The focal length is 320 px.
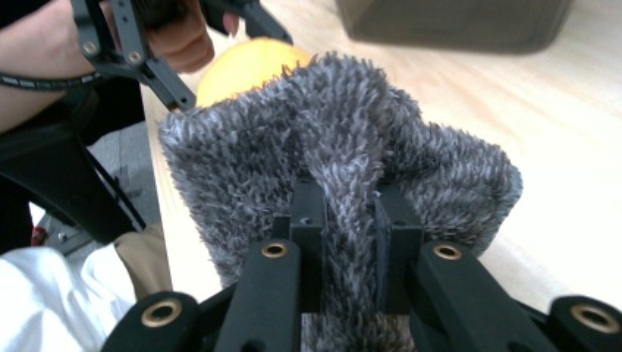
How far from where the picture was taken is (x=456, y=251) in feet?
0.228

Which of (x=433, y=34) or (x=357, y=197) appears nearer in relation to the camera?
(x=357, y=197)

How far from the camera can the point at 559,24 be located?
0.833 ft

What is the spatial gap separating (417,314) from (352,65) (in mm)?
63

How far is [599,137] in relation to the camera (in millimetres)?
203

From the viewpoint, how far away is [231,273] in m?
0.104

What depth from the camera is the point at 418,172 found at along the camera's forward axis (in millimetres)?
94

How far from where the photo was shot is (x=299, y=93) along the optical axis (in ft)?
0.280

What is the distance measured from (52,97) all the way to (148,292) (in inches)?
9.10

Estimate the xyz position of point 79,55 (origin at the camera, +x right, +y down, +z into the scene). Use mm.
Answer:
(-207, -108, 283)

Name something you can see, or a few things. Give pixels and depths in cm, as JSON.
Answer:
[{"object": "fur", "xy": [345, 167], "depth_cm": 8.4}]

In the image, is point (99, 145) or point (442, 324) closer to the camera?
point (442, 324)

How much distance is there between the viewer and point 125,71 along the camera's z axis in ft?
0.562

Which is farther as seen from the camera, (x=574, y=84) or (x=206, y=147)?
(x=574, y=84)

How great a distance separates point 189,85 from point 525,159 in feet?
1.165

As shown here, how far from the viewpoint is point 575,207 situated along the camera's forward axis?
0.592ft

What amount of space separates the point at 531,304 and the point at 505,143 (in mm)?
109

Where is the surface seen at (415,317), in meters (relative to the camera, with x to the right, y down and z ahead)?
(0.024, 0.032, 0.072)
